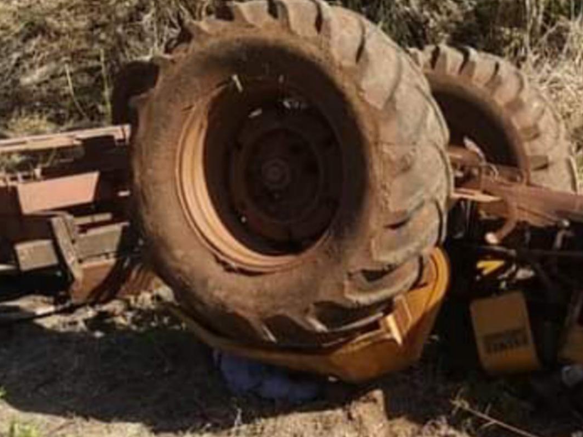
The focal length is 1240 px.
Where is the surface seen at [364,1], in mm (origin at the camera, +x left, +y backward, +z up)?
(-479, -8172, 1430)

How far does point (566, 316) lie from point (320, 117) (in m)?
1.05

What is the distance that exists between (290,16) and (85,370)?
5.62 feet

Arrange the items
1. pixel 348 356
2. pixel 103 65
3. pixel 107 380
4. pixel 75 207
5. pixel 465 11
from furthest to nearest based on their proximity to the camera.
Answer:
1. pixel 103 65
2. pixel 465 11
3. pixel 75 207
4. pixel 107 380
5. pixel 348 356

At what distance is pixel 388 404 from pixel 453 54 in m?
1.60

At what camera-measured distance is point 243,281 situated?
4.11 m

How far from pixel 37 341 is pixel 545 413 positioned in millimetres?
2222

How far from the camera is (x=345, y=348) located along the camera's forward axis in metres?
4.02

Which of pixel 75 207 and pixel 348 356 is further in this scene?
pixel 75 207

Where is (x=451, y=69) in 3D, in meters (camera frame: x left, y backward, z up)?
(-0.65, -5.07, 0.61)

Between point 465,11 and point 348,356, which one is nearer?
point 348,356

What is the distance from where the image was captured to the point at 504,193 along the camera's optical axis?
14.0 feet

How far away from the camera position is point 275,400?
4.33m

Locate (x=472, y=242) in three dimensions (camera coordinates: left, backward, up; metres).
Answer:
(-0.64, -4.36, -0.08)

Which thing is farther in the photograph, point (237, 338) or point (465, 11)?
point (465, 11)

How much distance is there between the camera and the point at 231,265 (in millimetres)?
4171

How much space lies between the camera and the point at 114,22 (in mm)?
9545

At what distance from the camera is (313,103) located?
4.01 metres

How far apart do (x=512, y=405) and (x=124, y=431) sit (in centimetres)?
133

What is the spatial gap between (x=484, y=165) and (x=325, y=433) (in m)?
1.14

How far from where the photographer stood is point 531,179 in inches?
197

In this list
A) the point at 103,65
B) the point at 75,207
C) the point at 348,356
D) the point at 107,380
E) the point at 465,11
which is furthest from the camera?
the point at 103,65

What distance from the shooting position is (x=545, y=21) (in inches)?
299
